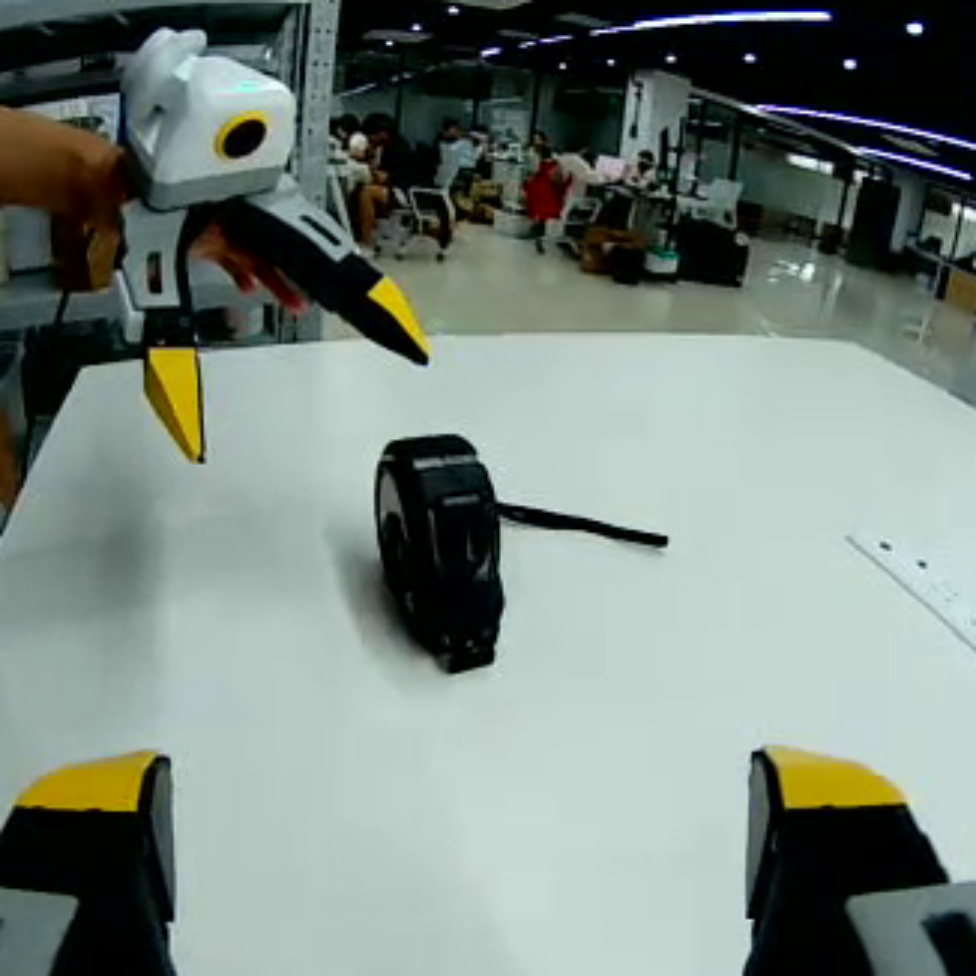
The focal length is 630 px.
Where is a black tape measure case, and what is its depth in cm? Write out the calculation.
Pixel: (438, 522)
Edges: (429, 439), (452, 672)
Apparent size = sqrt((452 - 429)^2 + (672 - 439)^2) = 234 px
Real size: about 11.0 cm
Distance from the camera = focal length * real size / apparent size = 630 * 11.0 / 234 = 29.6 cm
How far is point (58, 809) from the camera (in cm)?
7.3
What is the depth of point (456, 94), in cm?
561.3
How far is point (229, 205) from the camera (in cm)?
28.8
